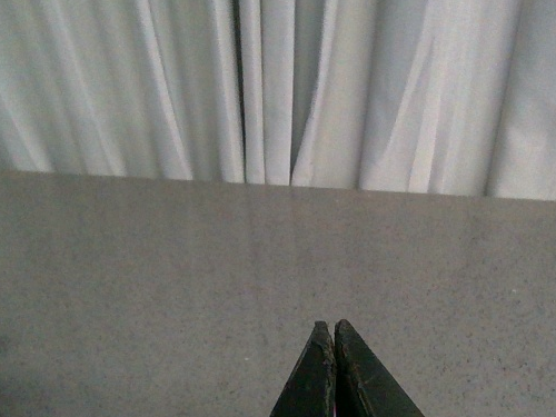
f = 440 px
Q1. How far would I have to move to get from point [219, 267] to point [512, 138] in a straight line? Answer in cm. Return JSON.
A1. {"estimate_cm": 41.5}

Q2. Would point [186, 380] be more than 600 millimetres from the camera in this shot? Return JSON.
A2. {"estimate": false}

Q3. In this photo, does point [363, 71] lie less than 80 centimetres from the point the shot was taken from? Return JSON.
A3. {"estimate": true}

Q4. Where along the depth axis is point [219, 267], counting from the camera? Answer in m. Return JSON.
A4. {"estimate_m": 0.509}

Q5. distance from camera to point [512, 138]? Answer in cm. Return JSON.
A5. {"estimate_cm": 57.6}

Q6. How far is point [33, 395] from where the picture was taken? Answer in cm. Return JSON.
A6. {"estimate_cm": 35.9}

